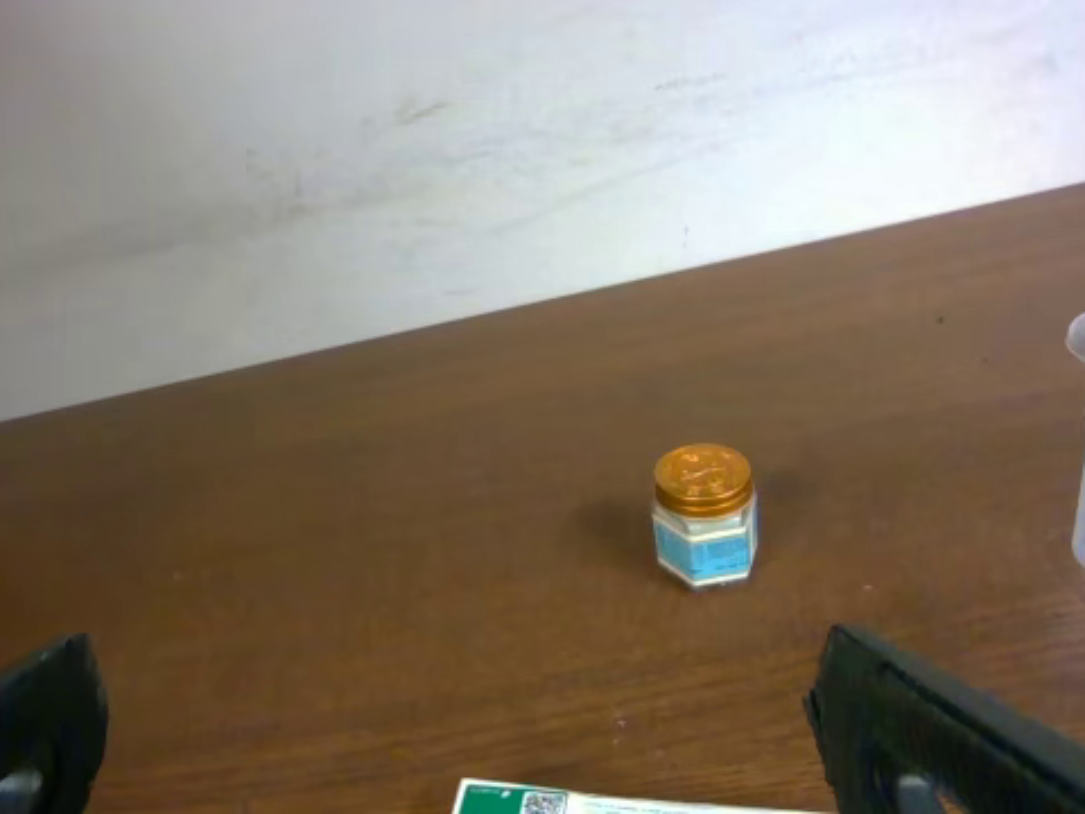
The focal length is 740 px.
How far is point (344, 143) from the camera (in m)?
0.56
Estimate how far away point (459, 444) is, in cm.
46.4
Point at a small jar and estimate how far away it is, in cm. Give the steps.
Position in the image: (706, 541)
Opposite edges: (705, 444), (705, 586)
Size in pixels = 586 - 444 = 142 px
True size ≈ 6.1 cm
Distance = focal length × true size / size in pixels = 740 × 6.1 / 142 = 31.8 cm
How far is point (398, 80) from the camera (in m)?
0.54
